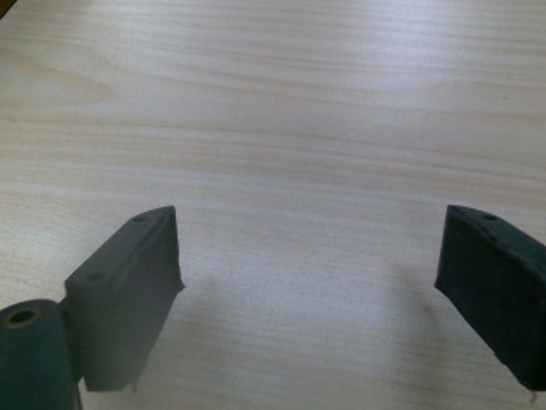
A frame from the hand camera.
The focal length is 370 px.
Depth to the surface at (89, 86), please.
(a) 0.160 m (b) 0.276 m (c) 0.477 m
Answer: a
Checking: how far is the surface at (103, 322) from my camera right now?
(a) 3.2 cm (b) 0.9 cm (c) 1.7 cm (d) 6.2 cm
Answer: d
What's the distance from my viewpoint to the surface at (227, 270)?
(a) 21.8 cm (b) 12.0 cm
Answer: b
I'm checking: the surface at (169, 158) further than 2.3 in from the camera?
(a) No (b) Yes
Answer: b
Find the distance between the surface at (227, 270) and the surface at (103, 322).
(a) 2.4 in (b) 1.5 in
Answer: a
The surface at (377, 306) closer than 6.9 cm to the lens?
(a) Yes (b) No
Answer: b
